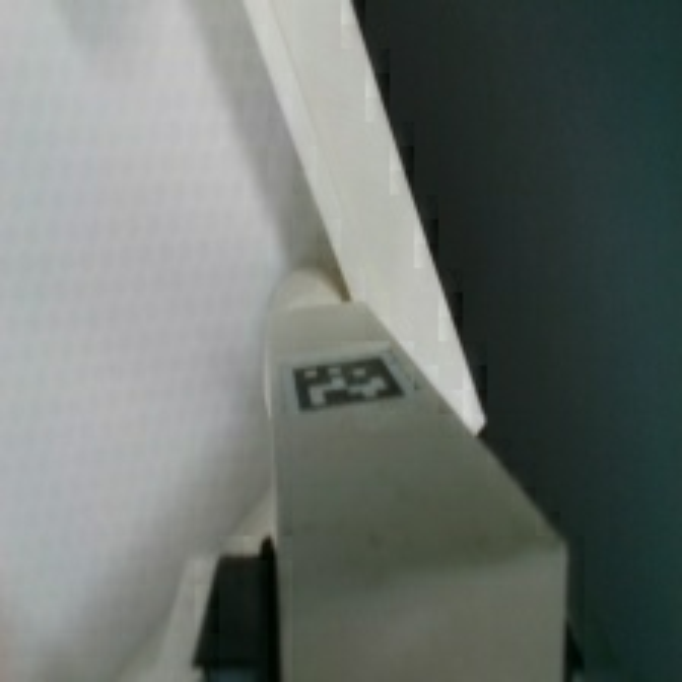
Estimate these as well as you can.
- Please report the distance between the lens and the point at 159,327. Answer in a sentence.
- Seen from the camera, the point at 159,327 lies at a depth of 174 millimetres.
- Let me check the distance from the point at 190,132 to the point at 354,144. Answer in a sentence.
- distance from the point at 190,132 to the point at 354,144 is roughly 59 millimetres
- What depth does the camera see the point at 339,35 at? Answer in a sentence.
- From the look of it, the point at 339,35 is 147 millimetres from the camera.
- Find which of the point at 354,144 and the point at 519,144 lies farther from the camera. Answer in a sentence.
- Between the point at 354,144 and the point at 519,144, the greater distance from the camera belongs to the point at 519,144.
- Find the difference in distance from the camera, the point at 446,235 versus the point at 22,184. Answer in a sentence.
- Along the optical axis, the point at 446,235 is offset behind the point at 22,184 by 31 millimetres.
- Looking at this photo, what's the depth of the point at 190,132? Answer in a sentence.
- From the lens, the point at 190,132 is about 167 millimetres away.
